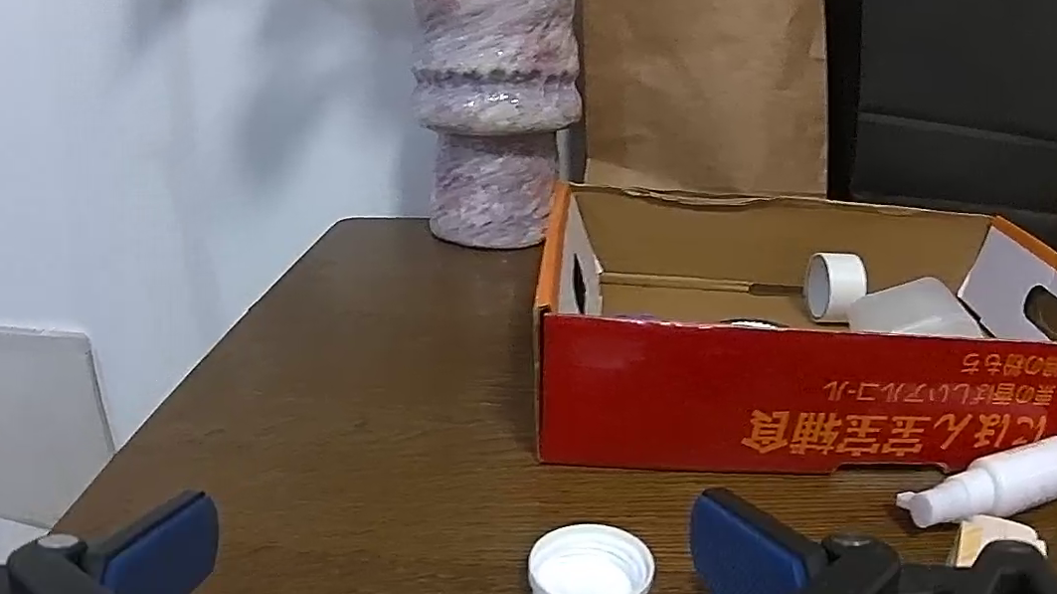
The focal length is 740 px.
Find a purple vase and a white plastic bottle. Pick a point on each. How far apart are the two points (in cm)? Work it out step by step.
Purple vase: at (495, 5), depth: about 50.3 cm
White plastic bottle: at (1025, 477), depth: about 23.8 cm
Offset across the image: about 35.8 cm
Depth offset = 50.3 - 23.8 = 26.5 cm
Straight-line distance = sqrt(offset across the image^2 + depth offset^2) = sqrt(35.8^2 + 26.5^2) = 44.5 cm
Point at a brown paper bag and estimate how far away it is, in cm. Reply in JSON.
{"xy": [699, 23], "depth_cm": 54.4}
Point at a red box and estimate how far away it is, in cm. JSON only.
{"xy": [644, 378], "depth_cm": 28.7}
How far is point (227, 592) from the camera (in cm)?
24.4
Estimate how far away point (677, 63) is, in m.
0.559
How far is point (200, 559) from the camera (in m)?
0.125
